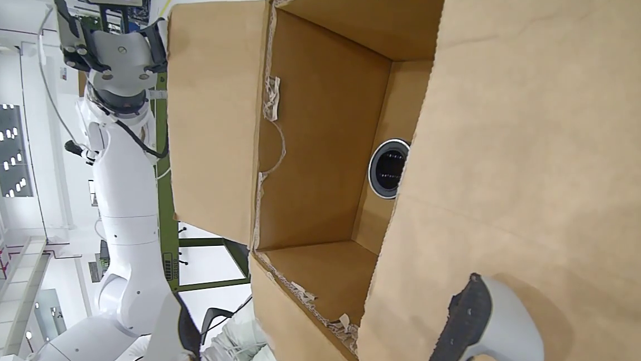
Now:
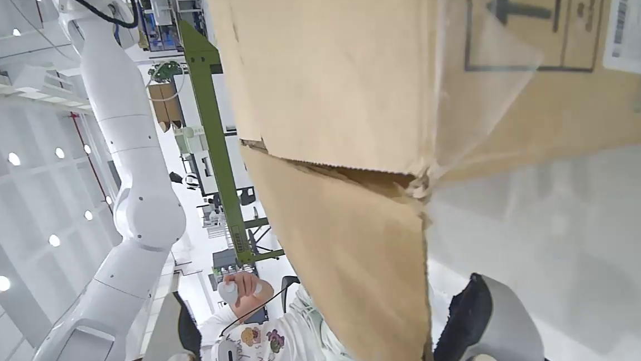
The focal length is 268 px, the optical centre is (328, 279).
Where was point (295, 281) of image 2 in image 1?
[223, 314]
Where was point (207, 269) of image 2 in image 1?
[89, 255]
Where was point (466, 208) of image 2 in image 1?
hidden
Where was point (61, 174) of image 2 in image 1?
out of view
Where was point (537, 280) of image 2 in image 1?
out of view
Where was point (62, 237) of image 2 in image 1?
out of view
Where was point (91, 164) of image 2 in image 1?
out of view
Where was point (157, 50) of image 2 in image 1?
out of view
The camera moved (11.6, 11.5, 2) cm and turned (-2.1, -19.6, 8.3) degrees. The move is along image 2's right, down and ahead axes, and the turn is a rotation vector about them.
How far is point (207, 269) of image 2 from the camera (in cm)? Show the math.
Same point in image 1: (89, 255)
Lens distortion: too large to triangulate
Estimated depth ≈ 634.0 cm
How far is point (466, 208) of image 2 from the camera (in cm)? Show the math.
Same point in image 1: hidden, so can't triangulate
Estimated depth ≈ 24.1 cm
